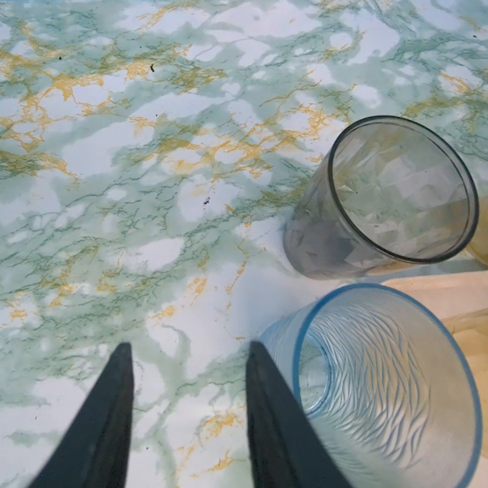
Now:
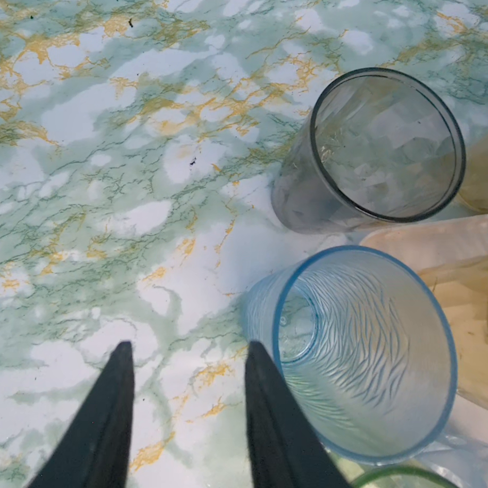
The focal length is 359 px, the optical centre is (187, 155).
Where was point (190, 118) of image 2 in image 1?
[205, 159]
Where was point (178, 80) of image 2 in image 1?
[194, 122]
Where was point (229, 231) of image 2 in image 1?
[241, 272]
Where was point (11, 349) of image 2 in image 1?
[14, 384]
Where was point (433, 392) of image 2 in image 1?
[458, 443]
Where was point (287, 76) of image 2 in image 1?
[299, 125]
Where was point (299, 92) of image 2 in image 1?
[311, 140]
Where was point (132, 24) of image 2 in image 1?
[154, 69]
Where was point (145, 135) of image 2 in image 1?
[161, 173]
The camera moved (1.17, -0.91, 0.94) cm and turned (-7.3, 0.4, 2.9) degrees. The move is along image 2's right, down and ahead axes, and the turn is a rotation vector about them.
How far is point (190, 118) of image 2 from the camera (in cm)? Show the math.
Match in image 1: (205, 159)
Lens distortion: small
With the camera's turn undone = (205, 159) rotated by (7.3, -0.4, -2.9) degrees = (202, 112)
Parallax in x = 202 - 190 = 12 px
Pixels from centre = 202 - 187 = 15 px
Depth = (focal length * move right - pixels from centre * move ahead) / parallax = (359 * 1.17 - 15 * 0.94) / 12 = (420.03 - 14.1) / 12 = 405.93 / 12 = 33.8 cm
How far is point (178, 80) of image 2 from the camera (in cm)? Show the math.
Match in image 1: (194, 122)
Lens distortion: small, but non-square pixels can throw off triangulation
Estimated depth ~ 35.8 cm
